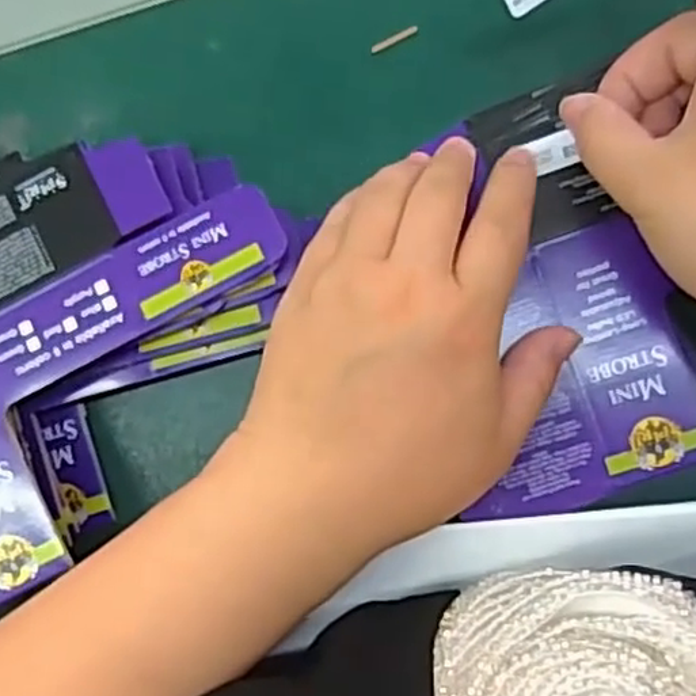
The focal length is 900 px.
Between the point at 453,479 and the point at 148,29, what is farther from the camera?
the point at 148,29

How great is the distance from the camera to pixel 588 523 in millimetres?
322

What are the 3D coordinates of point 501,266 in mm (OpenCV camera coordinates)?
(51, -27, 293)

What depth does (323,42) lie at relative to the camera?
0.372 meters

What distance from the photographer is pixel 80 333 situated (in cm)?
32.6

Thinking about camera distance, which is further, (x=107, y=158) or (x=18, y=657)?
(x=107, y=158)

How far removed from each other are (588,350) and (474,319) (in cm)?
6.4

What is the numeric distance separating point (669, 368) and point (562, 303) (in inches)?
1.79

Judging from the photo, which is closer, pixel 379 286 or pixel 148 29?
pixel 379 286

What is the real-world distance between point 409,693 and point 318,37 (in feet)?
0.855

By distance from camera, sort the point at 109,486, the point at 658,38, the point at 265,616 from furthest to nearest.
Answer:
the point at 109,486 > the point at 658,38 > the point at 265,616

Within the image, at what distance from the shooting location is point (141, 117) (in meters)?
0.378

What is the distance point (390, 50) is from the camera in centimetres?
36.9

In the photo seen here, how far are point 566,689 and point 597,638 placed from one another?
0.020 metres

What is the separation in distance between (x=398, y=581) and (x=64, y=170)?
19.2 centimetres

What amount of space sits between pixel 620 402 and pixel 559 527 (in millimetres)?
51

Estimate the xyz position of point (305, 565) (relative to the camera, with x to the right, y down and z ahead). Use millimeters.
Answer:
(-13, 66, 273)

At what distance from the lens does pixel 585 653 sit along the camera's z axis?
246 millimetres

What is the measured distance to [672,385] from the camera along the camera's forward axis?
32.3 centimetres

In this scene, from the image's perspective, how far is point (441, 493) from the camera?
0.954 feet

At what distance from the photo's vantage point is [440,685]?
0.237 meters

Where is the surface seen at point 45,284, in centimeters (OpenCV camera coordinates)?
(-10.9, -2.3, 32.9)

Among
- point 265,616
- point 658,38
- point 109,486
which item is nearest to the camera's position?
point 265,616
